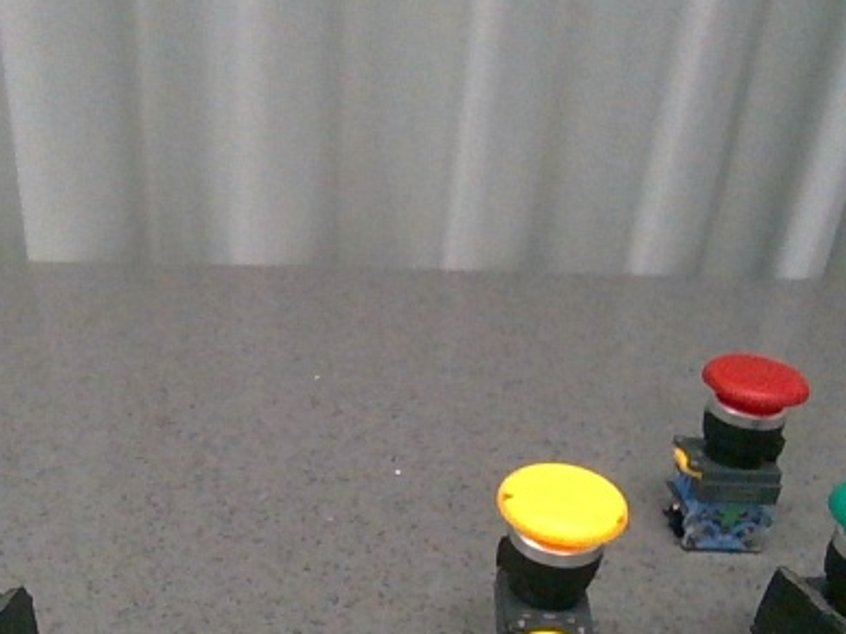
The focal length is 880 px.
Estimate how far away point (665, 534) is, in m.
0.374
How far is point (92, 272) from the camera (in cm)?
65.6
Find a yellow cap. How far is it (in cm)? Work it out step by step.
Position in the image: (560, 506)
Opposite edges: (499, 507), (626, 507)
Apparent span = 626 - 499 = 127 px
Real span ~ 3.8 cm
Distance = focal length * real span / apparent span = 880 * 3.8 / 127 = 26.3 cm
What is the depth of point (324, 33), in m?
0.602
